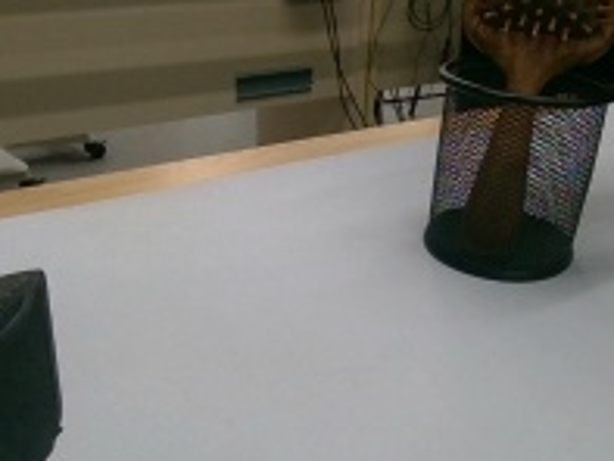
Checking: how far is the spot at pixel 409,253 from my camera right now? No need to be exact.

The camera is 38 centimeters from the spot at pixel 409,253.

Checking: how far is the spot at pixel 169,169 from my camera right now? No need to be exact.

The camera is 54 centimeters from the spot at pixel 169,169.

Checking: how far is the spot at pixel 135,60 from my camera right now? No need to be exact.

The camera is 147 centimeters from the spot at pixel 135,60.

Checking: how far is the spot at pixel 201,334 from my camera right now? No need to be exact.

The camera is 30 centimeters from the spot at pixel 201,334.

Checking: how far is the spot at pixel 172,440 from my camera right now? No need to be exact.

The camera is 24 centimeters from the spot at pixel 172,440.

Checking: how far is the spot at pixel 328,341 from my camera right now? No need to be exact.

The camera is 30 centimeters from the spot at pixel 328,341.

